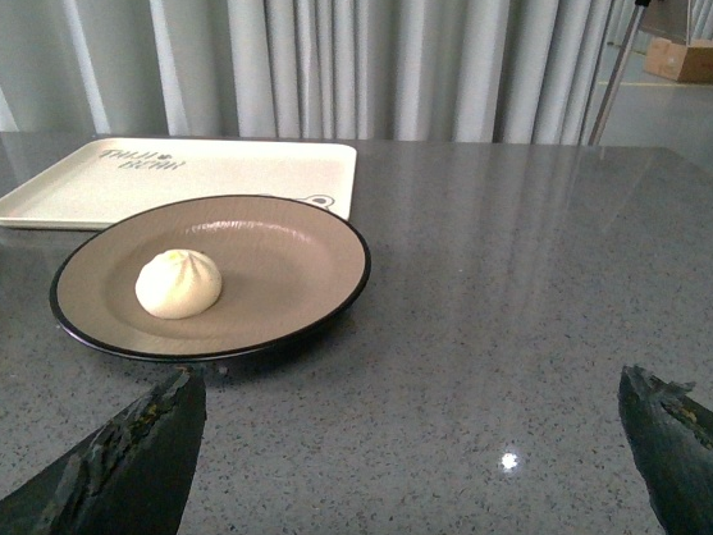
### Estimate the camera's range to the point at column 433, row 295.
roughly 17.0 inches

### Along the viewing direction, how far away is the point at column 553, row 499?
roughly 10.4 inches

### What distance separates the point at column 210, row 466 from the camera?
roughly 11.0 inches

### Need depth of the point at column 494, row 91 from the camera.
roughly 30.3 inches

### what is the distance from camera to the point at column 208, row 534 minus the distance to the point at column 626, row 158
roughly -20.0 inches

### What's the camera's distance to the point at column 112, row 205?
roughly 22.4 inches

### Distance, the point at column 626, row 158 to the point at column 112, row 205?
roughly 27.9 inches

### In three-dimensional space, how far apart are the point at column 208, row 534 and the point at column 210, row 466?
roughly 1.6 inches

